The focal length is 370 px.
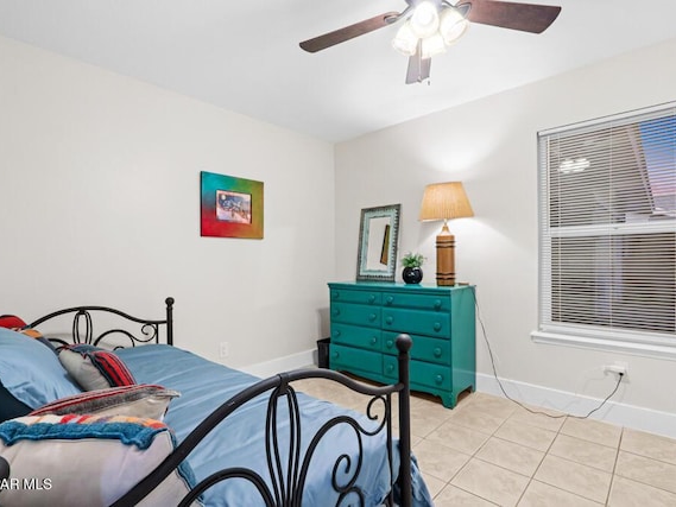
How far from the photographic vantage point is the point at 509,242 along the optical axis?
2885 mm

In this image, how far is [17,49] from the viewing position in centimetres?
222

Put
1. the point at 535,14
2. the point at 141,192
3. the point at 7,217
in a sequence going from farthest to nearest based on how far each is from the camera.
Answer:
the point at 141,192
the point at 7,217
the point at 535,14

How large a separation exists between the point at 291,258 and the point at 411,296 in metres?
1.38

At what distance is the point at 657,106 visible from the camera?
2.27 m

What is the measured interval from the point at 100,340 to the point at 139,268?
538 mm

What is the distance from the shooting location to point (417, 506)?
127 centimetres

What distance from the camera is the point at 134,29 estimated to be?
83.1 inches

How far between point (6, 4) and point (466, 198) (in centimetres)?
307

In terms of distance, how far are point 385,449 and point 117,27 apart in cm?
255

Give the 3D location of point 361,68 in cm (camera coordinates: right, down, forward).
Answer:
(17, -129, 254)

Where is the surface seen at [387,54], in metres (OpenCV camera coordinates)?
(0.32, -1.28, 2.35)

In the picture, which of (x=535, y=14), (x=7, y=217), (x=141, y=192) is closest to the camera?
(x=535, y=14)

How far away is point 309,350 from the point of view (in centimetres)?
391

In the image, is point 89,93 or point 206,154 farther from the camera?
point 206,154

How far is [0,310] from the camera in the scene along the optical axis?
2141 millimetres

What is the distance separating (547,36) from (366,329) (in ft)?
8.07

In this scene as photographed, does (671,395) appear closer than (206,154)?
Yes

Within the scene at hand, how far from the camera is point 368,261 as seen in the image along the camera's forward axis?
3.79 m

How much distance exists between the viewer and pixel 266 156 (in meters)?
3.54

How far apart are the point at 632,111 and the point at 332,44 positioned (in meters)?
2.04

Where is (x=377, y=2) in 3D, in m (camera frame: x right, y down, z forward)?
(0.20, -1.28, 1.86)

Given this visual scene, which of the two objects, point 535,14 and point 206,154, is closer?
point 535,14
